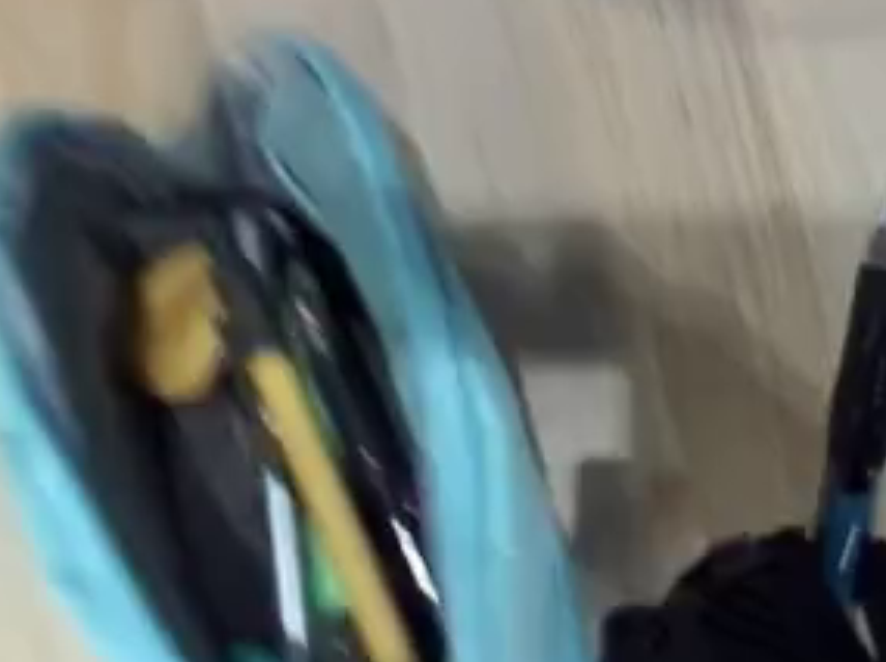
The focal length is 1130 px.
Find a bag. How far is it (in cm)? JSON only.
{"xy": [73, 175], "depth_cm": 24.6}
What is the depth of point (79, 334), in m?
0.24
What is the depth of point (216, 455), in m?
0.28
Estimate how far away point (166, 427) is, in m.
0.28
